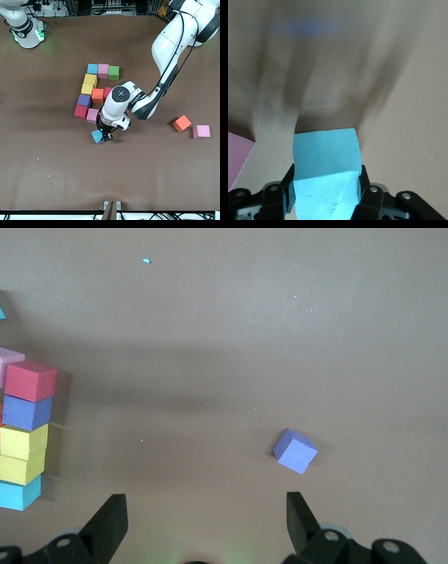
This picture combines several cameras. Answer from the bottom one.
- tool tip to the loose purple block at (295, 451) along axis: 14 in.
- the loose purple block at (295, 451) lateral position vs fingertips: 6 in right.
